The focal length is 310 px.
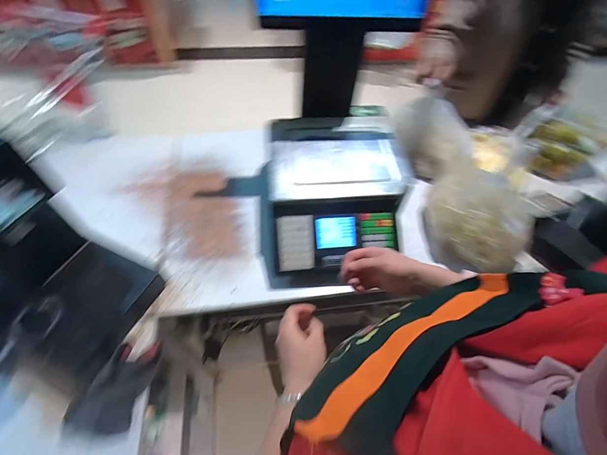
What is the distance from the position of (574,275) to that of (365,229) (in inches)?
18.92

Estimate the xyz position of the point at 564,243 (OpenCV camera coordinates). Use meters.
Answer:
(0.639, 0.038, 0.749)

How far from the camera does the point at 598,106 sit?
0.810 meters

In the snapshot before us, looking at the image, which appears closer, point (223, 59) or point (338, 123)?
point (338, 123)

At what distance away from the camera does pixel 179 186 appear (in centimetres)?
90.2

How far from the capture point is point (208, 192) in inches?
35.31

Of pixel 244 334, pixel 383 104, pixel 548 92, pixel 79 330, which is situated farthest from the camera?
pixel 383 104

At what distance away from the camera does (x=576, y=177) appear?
894mm

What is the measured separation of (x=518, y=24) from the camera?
28.93 inches

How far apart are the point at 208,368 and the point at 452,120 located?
1.203 meters

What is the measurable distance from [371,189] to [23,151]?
5.524ft

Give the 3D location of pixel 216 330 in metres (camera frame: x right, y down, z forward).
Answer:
(-0.286, 0.336, 1.003)

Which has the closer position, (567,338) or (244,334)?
(567,338)

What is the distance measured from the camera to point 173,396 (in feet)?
2.941

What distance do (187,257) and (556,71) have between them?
3.840 ft

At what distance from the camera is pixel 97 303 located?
0.634 meters

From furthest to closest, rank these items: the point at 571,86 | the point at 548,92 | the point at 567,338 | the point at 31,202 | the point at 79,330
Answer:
1. the point at 548,92
2. the point at 571,86
3. the point at 79,330
4. the point at 31,202
5. the point at 567,338

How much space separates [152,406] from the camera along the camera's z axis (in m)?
0.835

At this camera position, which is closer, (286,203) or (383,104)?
(286,203)

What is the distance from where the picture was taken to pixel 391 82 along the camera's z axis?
94.78 inches

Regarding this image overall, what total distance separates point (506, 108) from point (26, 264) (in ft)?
4.589

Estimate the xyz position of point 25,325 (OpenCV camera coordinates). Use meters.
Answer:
(-0.520, 0.183, 0.574)

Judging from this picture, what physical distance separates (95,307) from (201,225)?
29.5 cm
